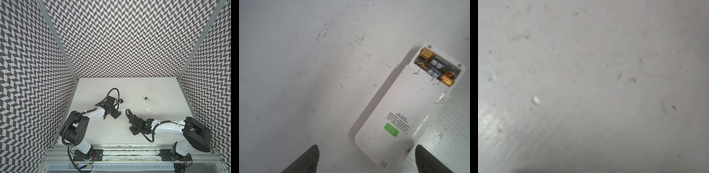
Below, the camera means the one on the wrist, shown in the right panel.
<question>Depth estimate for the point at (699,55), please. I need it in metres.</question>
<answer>It's roughly 0.100 metres from the lens.</answer>
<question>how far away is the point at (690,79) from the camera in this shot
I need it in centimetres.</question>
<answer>Somewhere near 10.1 centimetres.</answer>
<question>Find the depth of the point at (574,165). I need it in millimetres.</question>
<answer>Approximately 102 millimetres.</answer>
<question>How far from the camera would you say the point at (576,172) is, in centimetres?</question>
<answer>Estimated at 10.2 centimetres.</answer>
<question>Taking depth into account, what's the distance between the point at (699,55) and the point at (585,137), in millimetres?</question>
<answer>Straight line: 60 millimetres.</answer>
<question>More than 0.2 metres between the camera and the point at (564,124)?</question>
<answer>No.</answer>
